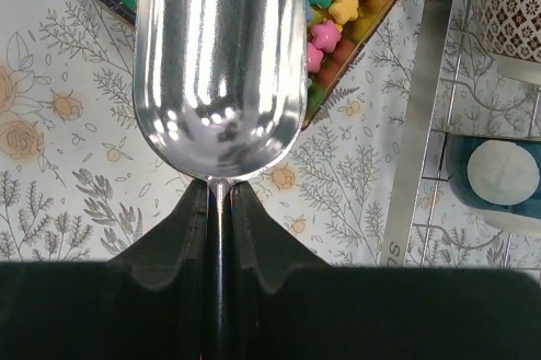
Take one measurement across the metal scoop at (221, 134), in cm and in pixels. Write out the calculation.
True size ≈ 4.8 cm
Edges: (144, 134), (297, 134)
Size in the image = 297 - 144 = 153 px
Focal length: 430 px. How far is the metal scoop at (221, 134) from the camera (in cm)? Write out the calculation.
Distance from the camera = focal length * true size / size in the image = 430 * 4.8 / 153 = 13.5 cm
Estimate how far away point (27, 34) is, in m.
0.289
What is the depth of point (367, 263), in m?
0.377
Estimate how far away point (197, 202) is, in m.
0.116
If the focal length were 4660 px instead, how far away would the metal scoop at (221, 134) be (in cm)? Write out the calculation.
Distance from the camera = focal length * true size / size in the image = 4660 * 4.8 / 153 = 146.2 cm
